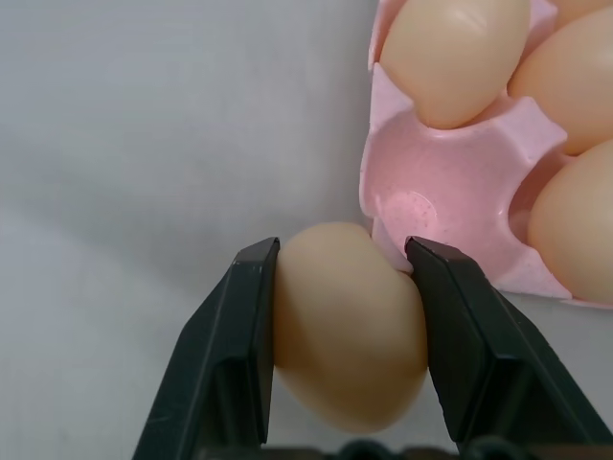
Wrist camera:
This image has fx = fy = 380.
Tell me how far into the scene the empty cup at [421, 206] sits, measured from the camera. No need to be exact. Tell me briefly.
About 126 millimeters from the camera.

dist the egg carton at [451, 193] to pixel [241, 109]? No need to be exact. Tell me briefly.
approx 85 millimeters

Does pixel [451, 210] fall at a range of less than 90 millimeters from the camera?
No.

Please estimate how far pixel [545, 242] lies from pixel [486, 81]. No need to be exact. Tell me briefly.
Roughly 50 millimeters in a straight line.

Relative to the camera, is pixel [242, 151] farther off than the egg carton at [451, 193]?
Yes.

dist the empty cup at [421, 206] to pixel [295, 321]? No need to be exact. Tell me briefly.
Around 68 millimeters.

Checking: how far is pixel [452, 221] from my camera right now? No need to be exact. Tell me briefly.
About 123 millimeters from the camera.

